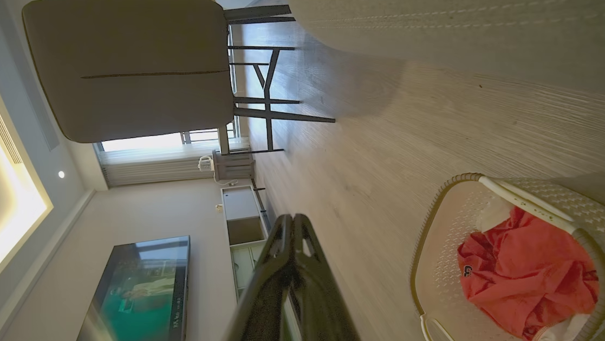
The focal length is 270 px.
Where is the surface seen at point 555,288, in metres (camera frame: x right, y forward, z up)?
(0.321, 0.338, -0.150)

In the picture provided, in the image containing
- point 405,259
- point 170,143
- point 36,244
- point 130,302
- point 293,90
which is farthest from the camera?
point 170,143

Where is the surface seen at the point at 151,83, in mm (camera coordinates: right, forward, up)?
(-465, 804, 267)

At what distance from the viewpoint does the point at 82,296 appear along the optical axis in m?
2.098

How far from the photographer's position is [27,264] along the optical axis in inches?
91.59

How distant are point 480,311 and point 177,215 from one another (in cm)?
303.4

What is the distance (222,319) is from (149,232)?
1359 millimetres

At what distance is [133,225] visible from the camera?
2.811m

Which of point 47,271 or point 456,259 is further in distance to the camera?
point 47,271

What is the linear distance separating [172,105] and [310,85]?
709 mm

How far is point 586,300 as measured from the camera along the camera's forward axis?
1.026 feet

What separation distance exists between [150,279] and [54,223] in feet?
5.148

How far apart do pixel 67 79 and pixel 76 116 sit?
0.104 metres

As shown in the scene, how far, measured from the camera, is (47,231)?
2626 mm

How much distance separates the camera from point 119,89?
2.512 ft

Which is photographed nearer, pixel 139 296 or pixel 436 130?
pixel 436 130

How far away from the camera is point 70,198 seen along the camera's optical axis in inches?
119.42

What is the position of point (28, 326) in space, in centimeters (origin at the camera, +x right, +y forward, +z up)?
(-211.7, 185.7, -120.2)

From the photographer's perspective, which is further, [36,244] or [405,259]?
[36,244]

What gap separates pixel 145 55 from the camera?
0.769m

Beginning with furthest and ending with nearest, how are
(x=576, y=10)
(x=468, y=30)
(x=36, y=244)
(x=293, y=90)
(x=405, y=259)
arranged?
(x=36, y=244) → (x=293, y=90) → (x=405, y=259) → (x=468, y=30) → (x=576, y=10)

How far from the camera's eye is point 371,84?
2.755 feet

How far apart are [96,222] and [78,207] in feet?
1.473
